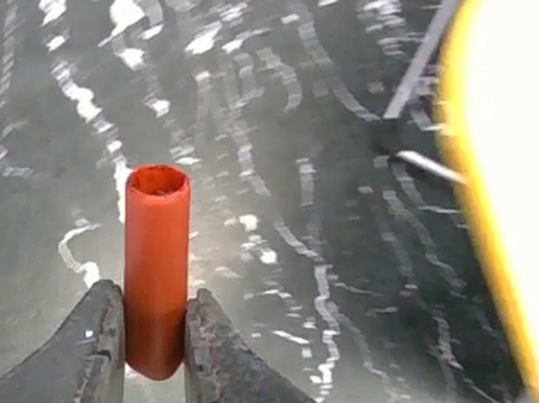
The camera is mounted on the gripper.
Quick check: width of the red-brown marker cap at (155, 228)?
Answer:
Maybe 1.1 cm.
